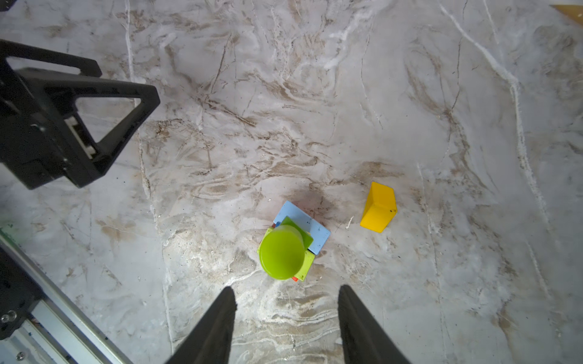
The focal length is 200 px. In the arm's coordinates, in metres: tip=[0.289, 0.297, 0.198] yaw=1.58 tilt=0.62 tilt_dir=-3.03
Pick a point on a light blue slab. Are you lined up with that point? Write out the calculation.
Light blue slab: pixel (310, 225)
Spot straight below the gripper: (288, 276)
Offset right in the picture ≈ 0.019 m
Offset up in the picture ≈ 0.025 m
Picture right, in the arm's axes = (cos(yaw), sin(yaw)) = (cos(1.58), sin(1.58)) = (-0.009, 1.000)
Picture up, in the arm's axes = (-sin(yaw), cos(yaw)) = (-1.000, -0.009)
Move = offset right * picture right + offset up * picture up = 0.019 * (-0.009, 1.000) + 0.025 * (-1.000, -0.009) = (-0.025, 0.019) m
Goal = tip + move = (0.289, 0.297) + (-0.025, 0.019) = (0.264, 0.316) m
Length of the move = sqrt((-0.025)^2 + 0.019^2) = 0.031 m
Lined up (within 0.02 m)? 0.031 >= 0.02, so no
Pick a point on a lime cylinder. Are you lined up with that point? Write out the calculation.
Lime cylinder: pixel (281, 252)
Spot straight below the gripper: (288, 276)
Offset right in the picture ≈ -0.004 m
Offset up in the picture ≈ 0.014 m
Picture right, in the arm's axes = (cos(yaw), sin(yaw)) = (cos(1.58), sin(1.58)) = (-0.009, 1.000)
Picture up, in the arm's axes = (-sin(yaw), cos(yaw)) = (-1.000, -0.009)
Move = offset right * picture right + offset up * picture up = -0.004 * (-0.009, 1.000) + 0.014 * (-1.000, -0.009) = (-0.014, -0.004) m
Goal = tip + move = (0.289, 0.297) + (-0.014, -0.004) = (0.275, 0.293) m
Length of the move = sqrt((-0.014)^2 + (-0.004)^2) = 0.015 m
Lined up (within 0.02 m)? 0.015 < 0.02, so yes
